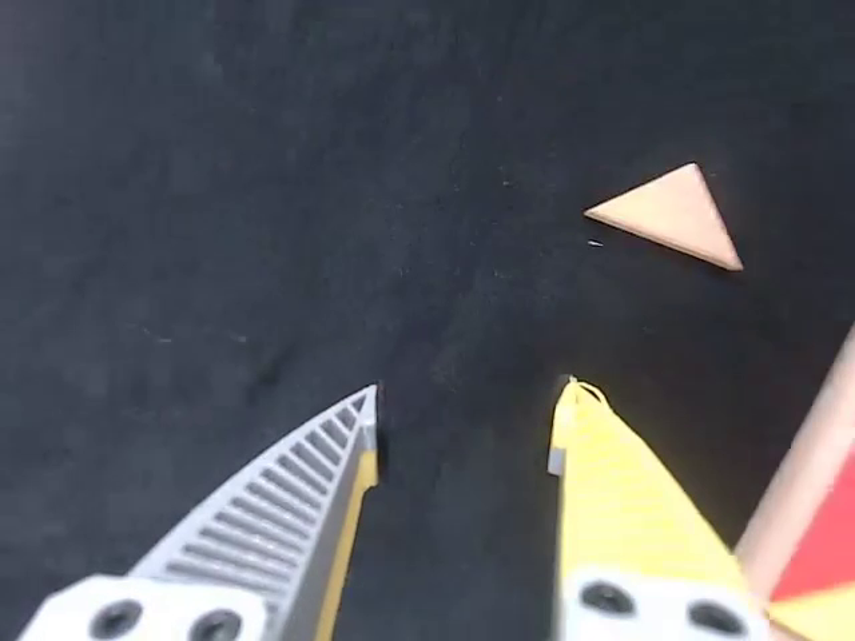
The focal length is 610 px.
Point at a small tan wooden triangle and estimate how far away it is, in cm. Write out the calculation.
Location: (668, 214)
Opposite edges: (661, 245), (692, 164)
Size in the image = √((692 − 661)² + (245 − 164)²) = 87 px
Actual size ≈ 2.5 cm
Distance from the camera = focal length × actual size ÷ size in the image = 610 × 2.5 ÷ 87 = 17.5 cm
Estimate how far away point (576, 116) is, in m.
0.184
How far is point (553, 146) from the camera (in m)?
0.184
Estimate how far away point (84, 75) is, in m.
0.188
